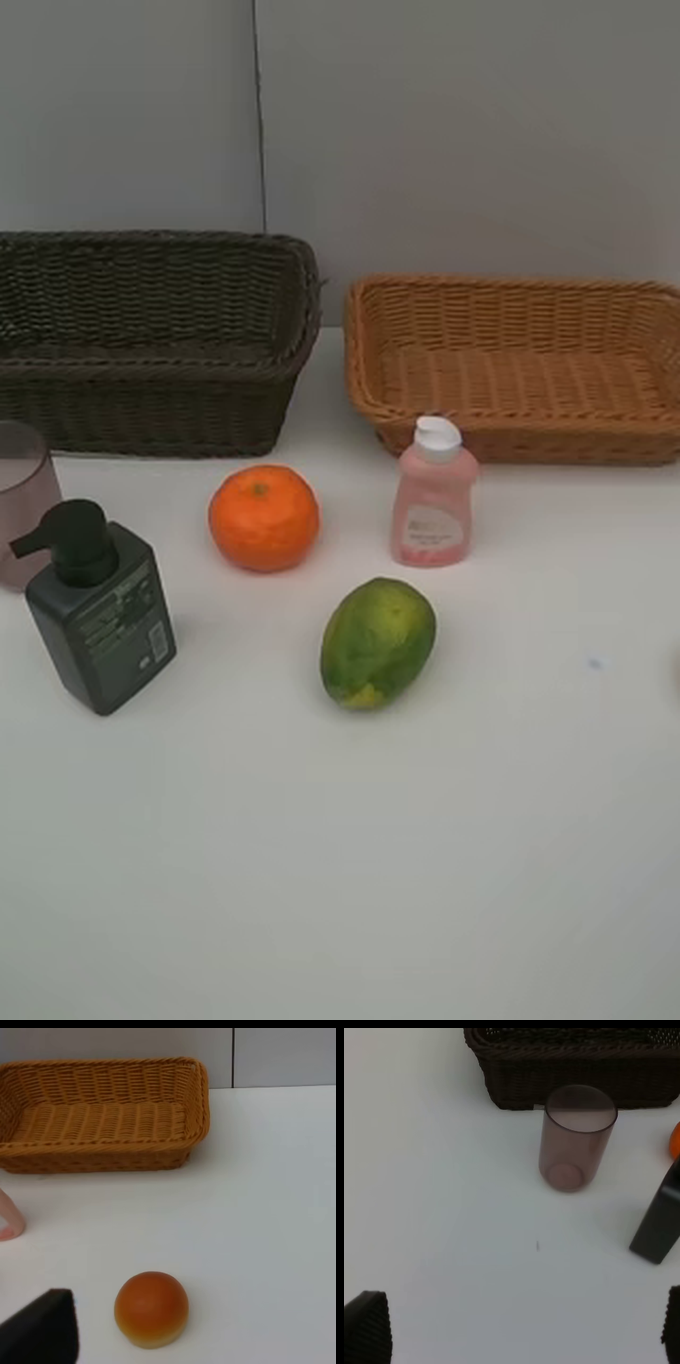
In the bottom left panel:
Would a 4 inches slot accommodate the peach at (151,1308) widthwise? Write 1 for yes and 0 for no.
Answer:
1
